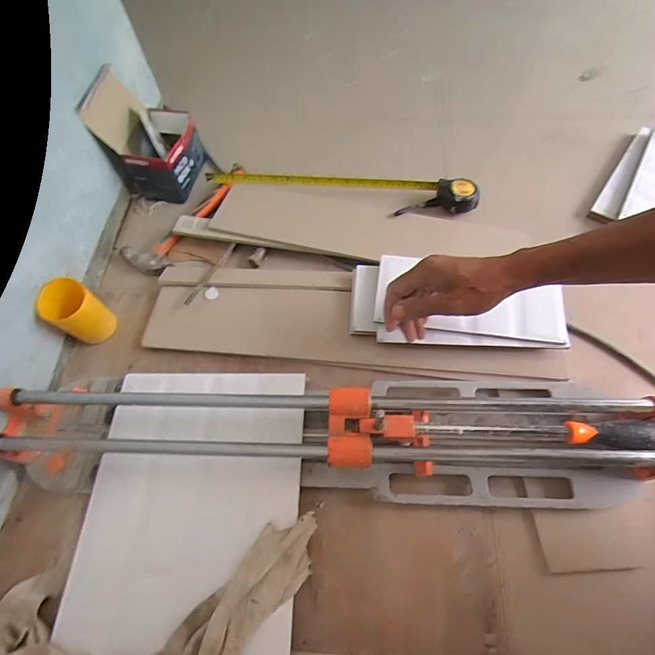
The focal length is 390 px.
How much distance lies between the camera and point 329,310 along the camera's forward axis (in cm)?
57.0

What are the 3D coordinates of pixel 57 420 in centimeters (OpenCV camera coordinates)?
(-36.0, 12.4, 51.8)

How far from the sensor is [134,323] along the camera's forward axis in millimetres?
612

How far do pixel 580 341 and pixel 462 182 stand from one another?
31.4 cm

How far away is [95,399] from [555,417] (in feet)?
1.816

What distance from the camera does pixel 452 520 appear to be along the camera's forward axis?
46.1 cm

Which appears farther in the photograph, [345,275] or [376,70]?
[376,70]

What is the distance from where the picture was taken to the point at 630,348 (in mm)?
596

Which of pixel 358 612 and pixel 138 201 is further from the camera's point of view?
pixel 138 201

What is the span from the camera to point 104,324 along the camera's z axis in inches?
23.09

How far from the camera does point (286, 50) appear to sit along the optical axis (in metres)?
1.002

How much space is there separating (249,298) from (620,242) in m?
0.455

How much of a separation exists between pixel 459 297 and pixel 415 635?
36.7 cm

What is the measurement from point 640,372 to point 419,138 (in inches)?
25.26

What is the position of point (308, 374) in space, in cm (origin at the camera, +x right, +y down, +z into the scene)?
(-2.7, 6.8, 55.6)

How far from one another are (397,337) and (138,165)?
1.730ft

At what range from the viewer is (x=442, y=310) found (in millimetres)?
420

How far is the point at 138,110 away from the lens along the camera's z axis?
70.2 centimetres

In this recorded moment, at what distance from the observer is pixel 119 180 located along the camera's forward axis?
70.7cm

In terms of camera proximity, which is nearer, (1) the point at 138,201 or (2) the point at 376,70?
(1) the point at 138,201

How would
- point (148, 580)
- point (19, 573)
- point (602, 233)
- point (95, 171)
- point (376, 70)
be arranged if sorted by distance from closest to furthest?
point (602, 233) < point (148, 580) < point (19, 573) < point (95, 171) < point (376, 70)

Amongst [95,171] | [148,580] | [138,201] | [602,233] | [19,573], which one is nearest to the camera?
[602,233]

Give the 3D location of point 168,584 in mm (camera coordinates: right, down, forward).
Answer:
(-172, 278, 419)
